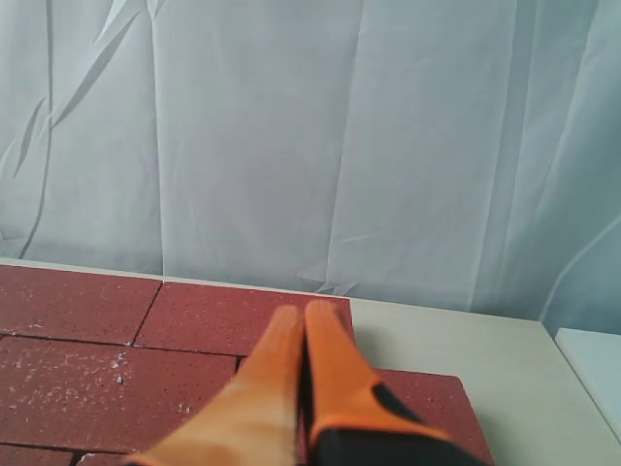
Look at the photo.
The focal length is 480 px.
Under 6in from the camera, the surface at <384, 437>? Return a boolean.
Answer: True
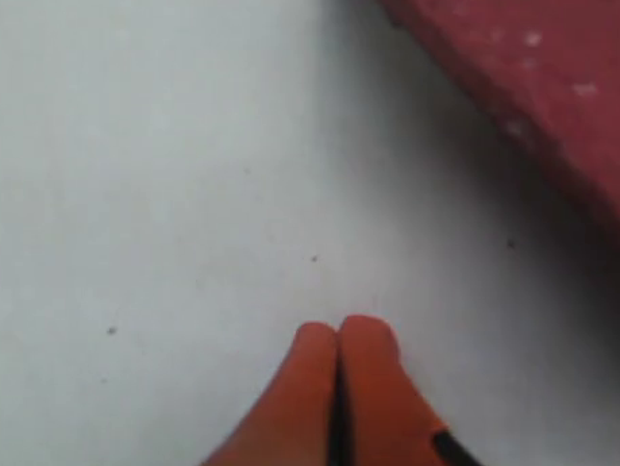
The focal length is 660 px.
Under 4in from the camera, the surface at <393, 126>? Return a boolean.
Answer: False
